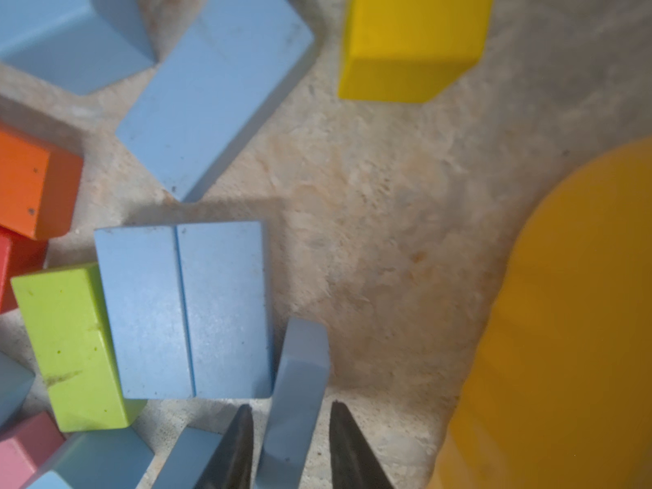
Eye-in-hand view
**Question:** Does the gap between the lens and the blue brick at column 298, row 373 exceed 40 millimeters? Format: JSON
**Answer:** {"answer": true}

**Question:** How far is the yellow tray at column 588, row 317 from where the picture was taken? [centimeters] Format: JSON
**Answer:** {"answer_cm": 6.6}

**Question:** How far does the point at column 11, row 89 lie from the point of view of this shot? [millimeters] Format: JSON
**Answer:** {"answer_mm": 89}

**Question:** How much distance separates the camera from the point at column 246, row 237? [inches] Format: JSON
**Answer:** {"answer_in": 3.4}

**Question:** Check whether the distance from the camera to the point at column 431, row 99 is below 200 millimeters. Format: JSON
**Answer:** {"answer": true}

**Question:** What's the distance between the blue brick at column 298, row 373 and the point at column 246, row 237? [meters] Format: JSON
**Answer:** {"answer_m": 0.043}

